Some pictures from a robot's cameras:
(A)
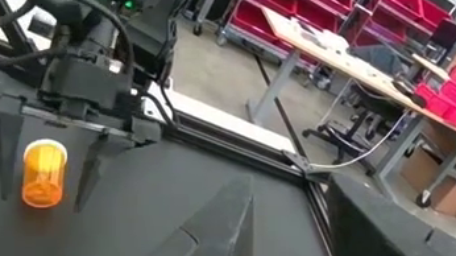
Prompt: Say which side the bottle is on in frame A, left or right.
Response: left

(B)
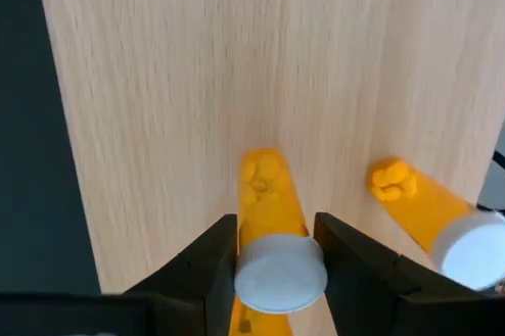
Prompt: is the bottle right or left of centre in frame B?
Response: right

